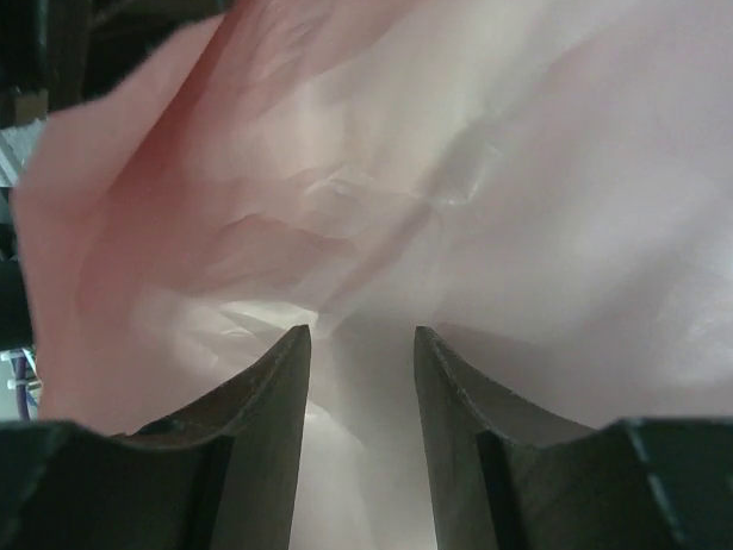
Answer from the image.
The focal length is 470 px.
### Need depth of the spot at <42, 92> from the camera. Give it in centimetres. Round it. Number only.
10

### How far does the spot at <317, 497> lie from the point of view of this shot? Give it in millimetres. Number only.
186

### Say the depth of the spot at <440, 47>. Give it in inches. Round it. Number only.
6

